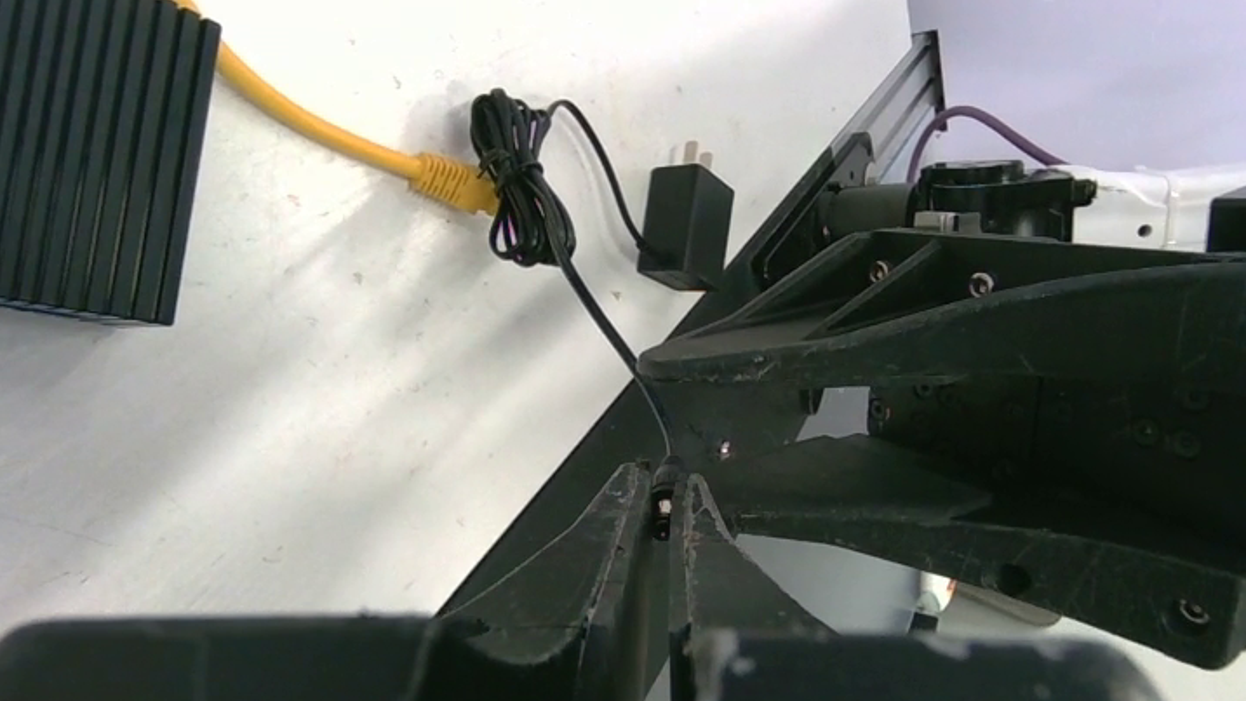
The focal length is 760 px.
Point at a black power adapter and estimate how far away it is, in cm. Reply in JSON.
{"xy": [689, 199], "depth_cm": 32.3}
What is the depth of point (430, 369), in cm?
24.3
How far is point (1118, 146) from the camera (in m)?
0.667
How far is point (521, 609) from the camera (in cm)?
7.9
